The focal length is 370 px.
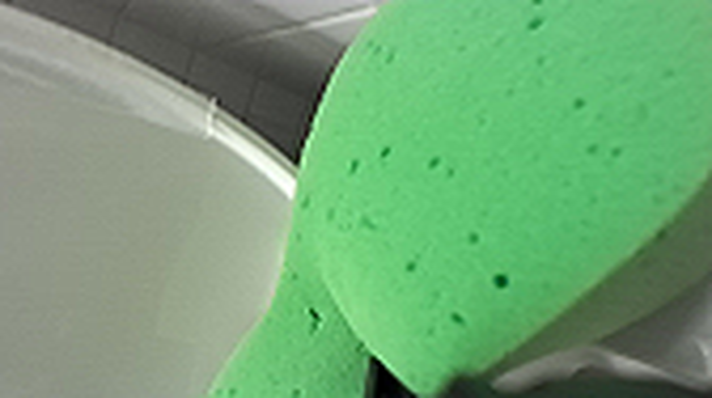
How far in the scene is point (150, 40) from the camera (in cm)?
40.8
